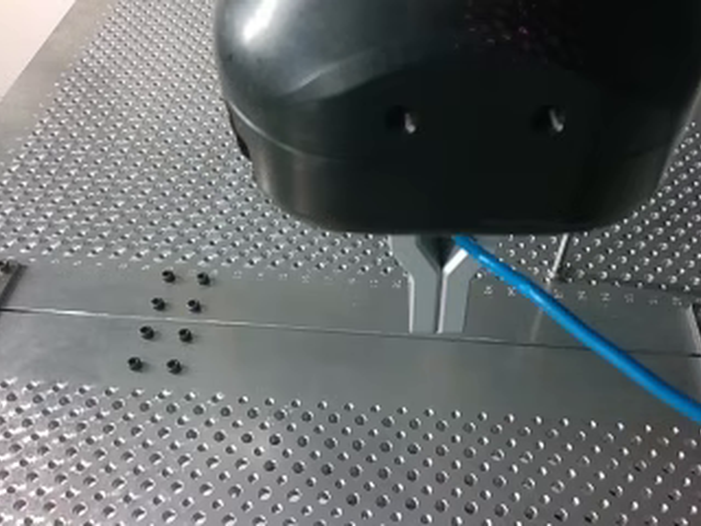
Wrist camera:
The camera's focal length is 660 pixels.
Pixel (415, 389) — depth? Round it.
The camera is 20 inches from pixel (415, 389).
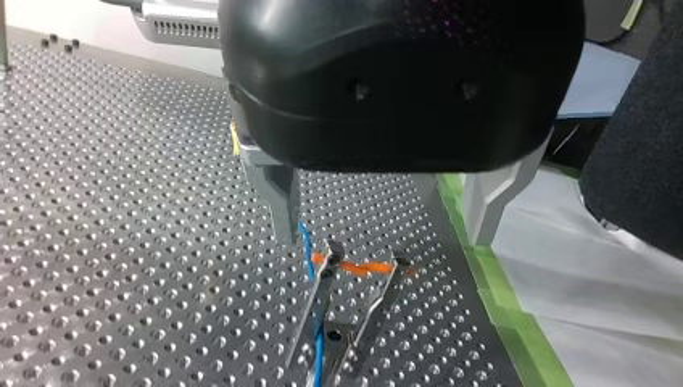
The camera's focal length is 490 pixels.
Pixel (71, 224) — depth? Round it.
The camera is 15 inches from pixel (71, 224).
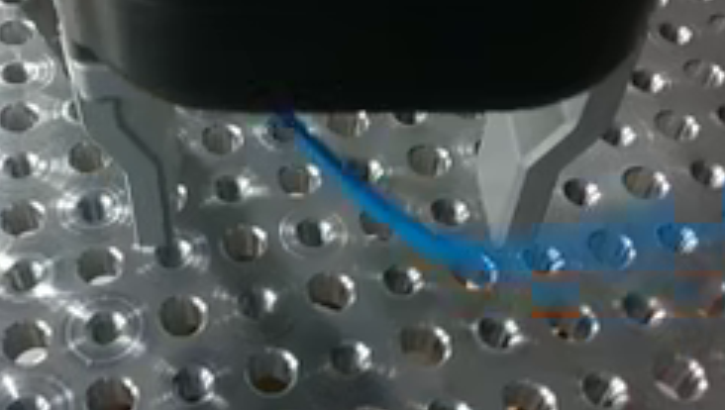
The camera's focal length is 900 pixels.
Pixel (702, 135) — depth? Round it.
The camera is 8 inches from pixel (702, 135).
